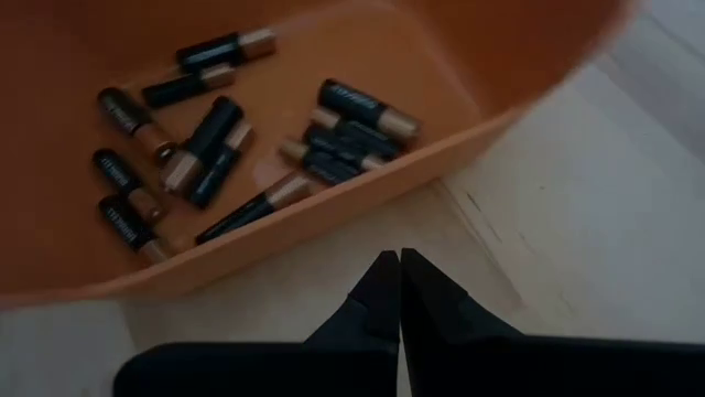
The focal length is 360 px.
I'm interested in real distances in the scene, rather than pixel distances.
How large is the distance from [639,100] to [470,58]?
8.6cm

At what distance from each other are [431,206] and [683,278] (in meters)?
0.102

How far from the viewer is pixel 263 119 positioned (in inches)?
6.92

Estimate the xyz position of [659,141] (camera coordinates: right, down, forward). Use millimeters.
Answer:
(142, -28, 166)

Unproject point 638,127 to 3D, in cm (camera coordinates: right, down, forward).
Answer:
(13.5, -3.5, 16.9)

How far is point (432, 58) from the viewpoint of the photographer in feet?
0.609

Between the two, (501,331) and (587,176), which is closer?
(501,331)

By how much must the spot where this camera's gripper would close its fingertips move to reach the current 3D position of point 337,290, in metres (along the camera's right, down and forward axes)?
(-0.017, 0.017, 0.035)

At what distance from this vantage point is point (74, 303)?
0.145 m

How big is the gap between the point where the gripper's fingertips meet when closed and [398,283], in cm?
3.0

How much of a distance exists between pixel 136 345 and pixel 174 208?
0.185 feet

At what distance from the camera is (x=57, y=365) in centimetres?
13.6

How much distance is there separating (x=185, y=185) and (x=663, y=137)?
219 mm

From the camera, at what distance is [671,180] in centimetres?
15.8

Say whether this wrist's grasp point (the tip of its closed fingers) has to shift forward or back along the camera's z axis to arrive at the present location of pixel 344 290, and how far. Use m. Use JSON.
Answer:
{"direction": "forward", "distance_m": 0.034}

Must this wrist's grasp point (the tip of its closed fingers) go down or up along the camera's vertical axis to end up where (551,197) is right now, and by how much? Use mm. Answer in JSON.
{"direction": "up", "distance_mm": 20}

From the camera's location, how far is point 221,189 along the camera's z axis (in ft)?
0.529

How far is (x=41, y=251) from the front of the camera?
0.403ft

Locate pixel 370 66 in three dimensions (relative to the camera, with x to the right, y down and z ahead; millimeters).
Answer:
(8, -69, 186)

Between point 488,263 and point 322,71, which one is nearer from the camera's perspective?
point 488,263

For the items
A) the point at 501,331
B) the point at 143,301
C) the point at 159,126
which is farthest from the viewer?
the point at 159,126

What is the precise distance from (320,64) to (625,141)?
0.152 m

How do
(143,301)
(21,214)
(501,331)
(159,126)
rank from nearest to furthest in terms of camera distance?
(501,331)
(21,214)
(143,301)
(159,126)

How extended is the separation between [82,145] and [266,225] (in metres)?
0.118

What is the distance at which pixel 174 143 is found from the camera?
16.5cm

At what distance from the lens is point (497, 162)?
16.4 centimetres

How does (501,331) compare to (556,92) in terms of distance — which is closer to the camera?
(501,331)
